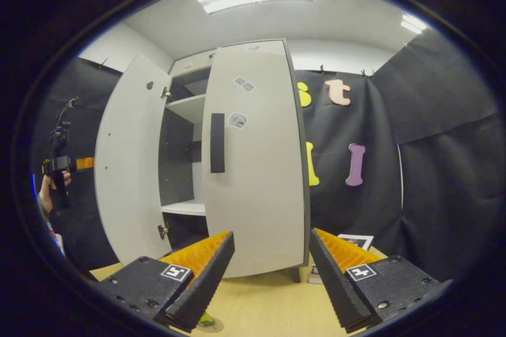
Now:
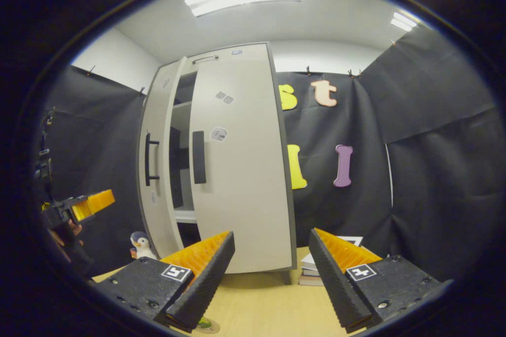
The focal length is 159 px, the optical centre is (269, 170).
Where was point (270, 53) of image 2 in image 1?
[287, 50]
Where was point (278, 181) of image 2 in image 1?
[296, 175]
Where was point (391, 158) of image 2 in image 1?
[403, 159]
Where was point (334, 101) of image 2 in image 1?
[347, 100]
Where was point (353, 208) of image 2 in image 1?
[363, 208]
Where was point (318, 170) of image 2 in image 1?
[331, 168]
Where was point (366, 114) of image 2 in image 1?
[379, 114]
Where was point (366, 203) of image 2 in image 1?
[376, 203]
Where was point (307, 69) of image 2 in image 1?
[321, 68]
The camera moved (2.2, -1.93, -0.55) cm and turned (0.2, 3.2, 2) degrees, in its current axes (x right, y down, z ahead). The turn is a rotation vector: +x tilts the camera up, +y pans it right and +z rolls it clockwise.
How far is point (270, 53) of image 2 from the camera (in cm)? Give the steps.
In image 1: (287, 50)
Lens distortion: too large to triangulate
Depth: about 44.0 cm
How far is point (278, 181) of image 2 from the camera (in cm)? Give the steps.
In image 1: (296, 175)
Lens distortion: small
With the camera's turn undone = (296, 175) rotated by (-0.2, -3.2, -2) degrees = (287, 175)
Shift in x = 287 - 278 = 9 px, too small to triangulate
Depth: about 41.6 cm
